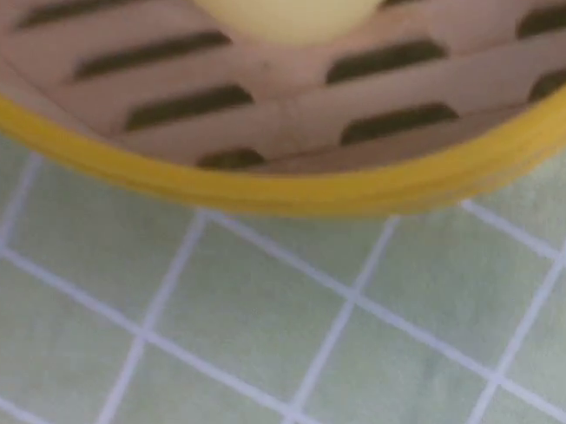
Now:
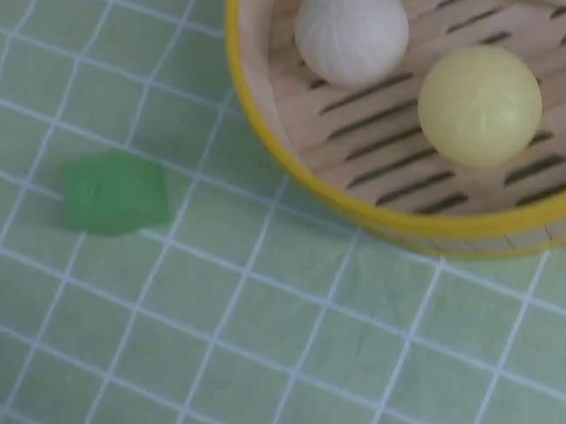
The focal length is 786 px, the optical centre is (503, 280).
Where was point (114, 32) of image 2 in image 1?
out of view
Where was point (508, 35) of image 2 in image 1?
out of view
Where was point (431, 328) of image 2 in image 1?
[181, 322]
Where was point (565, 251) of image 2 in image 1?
[428, 224]
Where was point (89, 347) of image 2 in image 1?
out of view
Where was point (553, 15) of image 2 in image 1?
out of view
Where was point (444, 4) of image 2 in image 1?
out of view
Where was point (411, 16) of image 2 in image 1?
out of view
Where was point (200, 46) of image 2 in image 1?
out of view
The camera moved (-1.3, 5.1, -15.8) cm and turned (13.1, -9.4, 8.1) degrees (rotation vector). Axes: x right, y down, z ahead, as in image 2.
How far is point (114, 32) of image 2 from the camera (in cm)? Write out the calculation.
Same point in image 1: out of view, so can't triangulate
Estimated depth ≈ 44.4 cm
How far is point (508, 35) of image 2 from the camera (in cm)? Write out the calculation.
Same point in image 1: out of view, so can't triangulate
Estimated depth ≈ 38.0 cm
